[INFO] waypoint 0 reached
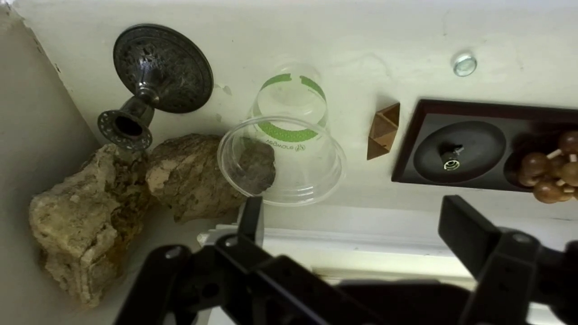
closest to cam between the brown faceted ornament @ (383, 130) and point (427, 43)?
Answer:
point (427, 43)
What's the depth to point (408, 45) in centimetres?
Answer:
approximately 27.7 centimeters
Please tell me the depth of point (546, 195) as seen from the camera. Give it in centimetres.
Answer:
approximately 31.8 centimeters
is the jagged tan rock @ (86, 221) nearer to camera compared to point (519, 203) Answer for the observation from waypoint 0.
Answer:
yes
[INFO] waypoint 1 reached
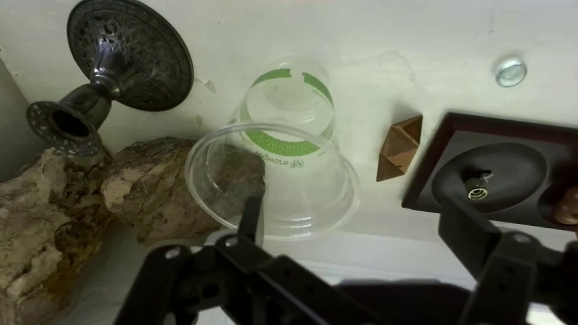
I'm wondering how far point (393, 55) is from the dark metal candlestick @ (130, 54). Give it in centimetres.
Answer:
approximately 18.2 centimeters
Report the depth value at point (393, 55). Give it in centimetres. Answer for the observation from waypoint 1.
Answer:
approximately 22.7 centimeters
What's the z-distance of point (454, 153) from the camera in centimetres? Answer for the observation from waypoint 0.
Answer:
approximately 34.6 centimeters
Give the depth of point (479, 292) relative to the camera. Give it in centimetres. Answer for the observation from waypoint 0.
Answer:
approximately 8.1 centimeters
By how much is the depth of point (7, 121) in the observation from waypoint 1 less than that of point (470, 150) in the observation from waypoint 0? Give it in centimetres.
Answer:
6.9 centimeters
